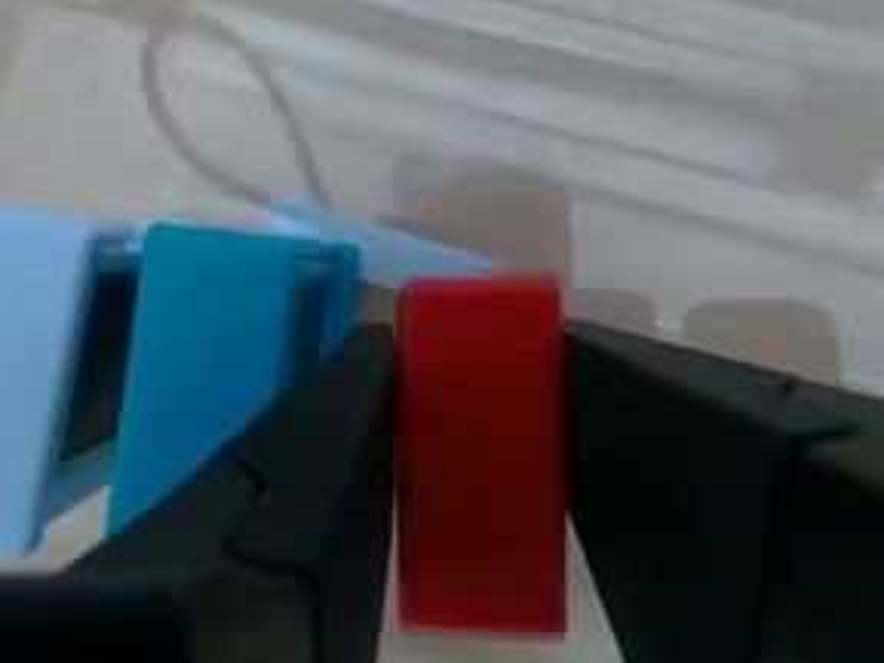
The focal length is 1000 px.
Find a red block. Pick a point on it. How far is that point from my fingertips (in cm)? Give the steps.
Where the fingertips would meet: pixel (487, 370), depth: about 10.9 cm
Red block: pixel (480, 455), depth: about 9.0 cm
Ahead = object depth - fingertip depth = 9.0 - 10.9 = -1.9 cm
Right of the fingertips: about -0.2 cm
Down from the fingertips: about 0.5 cm
Distance = sqrt(ahead^2 + right^2 + down^2) = sqrt((-1.9)^2 + (-0.2)^2 + 0.5^2) = 2.0 cm
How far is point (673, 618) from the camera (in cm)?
7.2
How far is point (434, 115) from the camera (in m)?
0.164
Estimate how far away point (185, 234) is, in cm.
10.0
